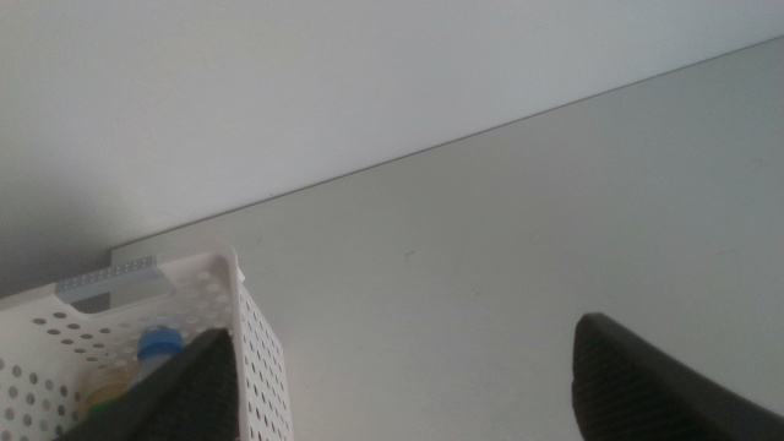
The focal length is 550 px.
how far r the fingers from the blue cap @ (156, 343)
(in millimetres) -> approx. 359mm
